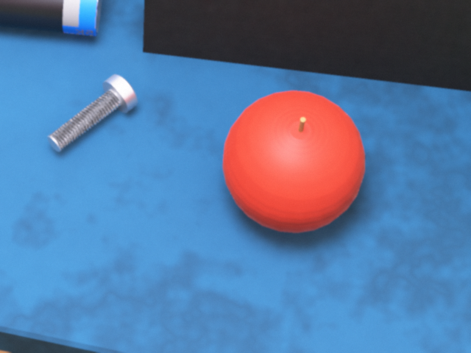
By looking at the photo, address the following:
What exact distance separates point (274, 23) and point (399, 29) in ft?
0.201

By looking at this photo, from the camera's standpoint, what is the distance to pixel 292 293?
74.9 cm

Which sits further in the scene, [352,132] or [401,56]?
[401,56]

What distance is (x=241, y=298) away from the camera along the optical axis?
74.6cm

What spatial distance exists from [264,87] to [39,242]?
14.1 centimetres

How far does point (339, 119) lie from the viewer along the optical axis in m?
0.729

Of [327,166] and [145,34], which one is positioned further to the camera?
[145,34]

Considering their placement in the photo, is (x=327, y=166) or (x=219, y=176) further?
(x=219, y=176)

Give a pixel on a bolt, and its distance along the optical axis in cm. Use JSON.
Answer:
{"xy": [96, 112], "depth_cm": 77.1}

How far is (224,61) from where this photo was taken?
80.4 cm

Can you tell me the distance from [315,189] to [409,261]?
0.243ft

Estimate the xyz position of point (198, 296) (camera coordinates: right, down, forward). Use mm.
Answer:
(-18, 57, 745)

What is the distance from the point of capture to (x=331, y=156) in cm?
71.8

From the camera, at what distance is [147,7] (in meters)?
0.766

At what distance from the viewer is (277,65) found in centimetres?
80.2

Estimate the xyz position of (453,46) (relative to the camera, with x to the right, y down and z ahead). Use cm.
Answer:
(10.7, -6.4, 77.0)

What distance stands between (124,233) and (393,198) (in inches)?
5.27

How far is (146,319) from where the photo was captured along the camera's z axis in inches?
29.06
